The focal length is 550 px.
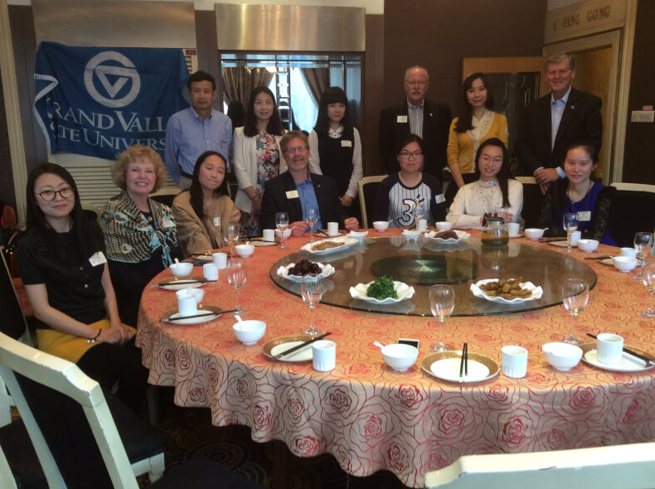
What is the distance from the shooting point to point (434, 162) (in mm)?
4588

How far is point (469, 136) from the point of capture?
4.22m

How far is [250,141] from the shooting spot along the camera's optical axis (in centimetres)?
411

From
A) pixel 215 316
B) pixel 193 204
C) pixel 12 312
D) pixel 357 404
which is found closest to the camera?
pixel 357 404

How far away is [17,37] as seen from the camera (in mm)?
4431

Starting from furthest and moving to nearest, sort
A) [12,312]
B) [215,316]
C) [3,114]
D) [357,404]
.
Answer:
[3,114]
[12,312]
[215,316]
[357,404]

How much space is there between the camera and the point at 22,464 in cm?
147

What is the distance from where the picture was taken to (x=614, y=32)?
5193mm

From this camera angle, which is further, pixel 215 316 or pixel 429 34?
pixel 429 34

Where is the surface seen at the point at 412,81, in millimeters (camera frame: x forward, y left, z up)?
(4293, -664, 1273)

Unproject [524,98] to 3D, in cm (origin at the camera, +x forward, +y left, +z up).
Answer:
(591, -212, 157)

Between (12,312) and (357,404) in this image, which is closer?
(357,404)

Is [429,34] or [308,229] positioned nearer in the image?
[308,229]

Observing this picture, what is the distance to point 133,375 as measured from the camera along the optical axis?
217 centimetres

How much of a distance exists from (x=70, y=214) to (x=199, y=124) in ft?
6.19

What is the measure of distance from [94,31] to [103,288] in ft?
9.56

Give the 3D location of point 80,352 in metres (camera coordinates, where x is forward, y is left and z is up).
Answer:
(2.19, 0.99, -0.43)

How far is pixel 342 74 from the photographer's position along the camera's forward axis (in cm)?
518

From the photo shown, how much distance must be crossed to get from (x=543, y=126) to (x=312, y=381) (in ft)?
11.2

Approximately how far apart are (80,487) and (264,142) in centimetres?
314

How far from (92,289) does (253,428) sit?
132 centimetres

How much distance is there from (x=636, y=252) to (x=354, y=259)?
1205 millimetres

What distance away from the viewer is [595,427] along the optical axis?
1325 mm
